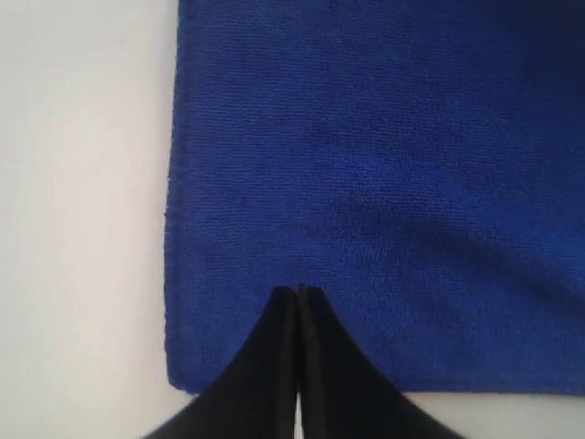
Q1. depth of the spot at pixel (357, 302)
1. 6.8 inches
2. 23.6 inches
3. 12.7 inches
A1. 1

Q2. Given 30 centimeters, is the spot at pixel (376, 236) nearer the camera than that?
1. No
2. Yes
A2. 2

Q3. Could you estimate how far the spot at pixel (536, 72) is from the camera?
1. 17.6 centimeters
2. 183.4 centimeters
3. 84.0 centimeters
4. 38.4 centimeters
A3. 1

